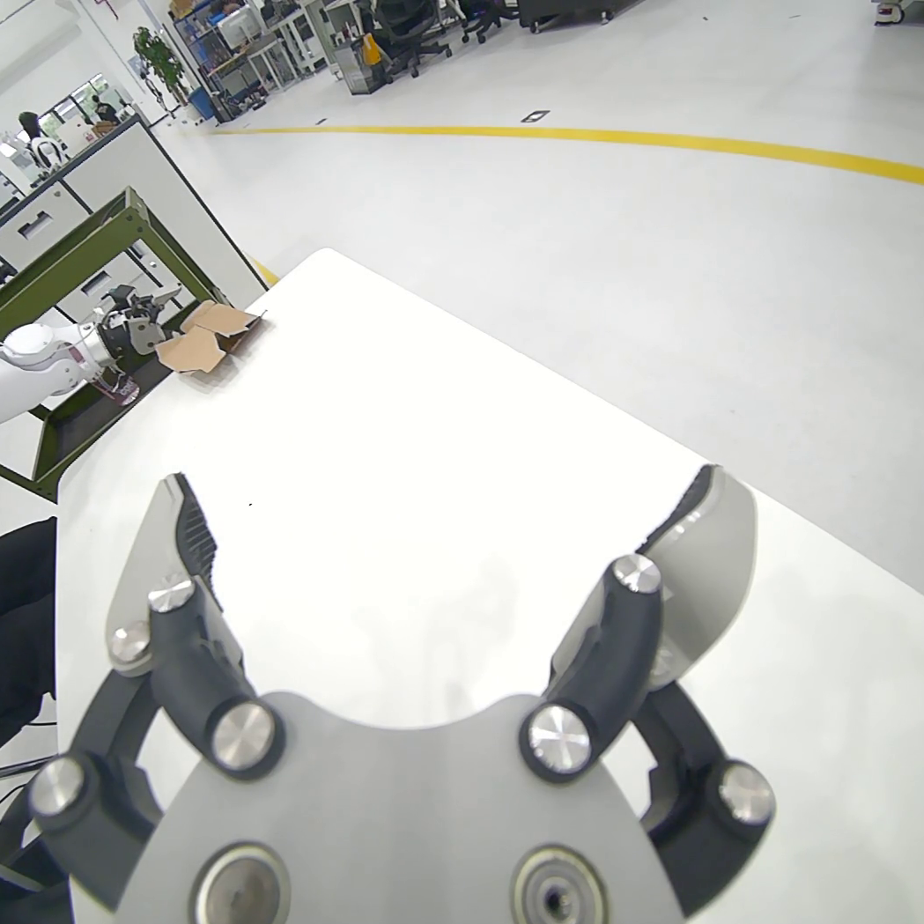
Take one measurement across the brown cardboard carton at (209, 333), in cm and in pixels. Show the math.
Real size ~ 13.2 cm
Opposite edges: (173, 369), (234, 309)
Apparent size = sqrt((234 - 173)**2 + (369 - 309)**2) = 86 px
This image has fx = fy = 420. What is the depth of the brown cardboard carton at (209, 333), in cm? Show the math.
Depth = focal length * real size / apparent size = 420 * 13.2 / 86 = 64.5 cm
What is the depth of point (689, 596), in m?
0.074
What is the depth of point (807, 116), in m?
1.377
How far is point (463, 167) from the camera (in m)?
2.090
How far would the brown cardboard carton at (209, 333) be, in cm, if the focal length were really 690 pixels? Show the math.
Depth = focal length * real size / apparent size = 690 * 13.2 / 86 = 105.9 cm
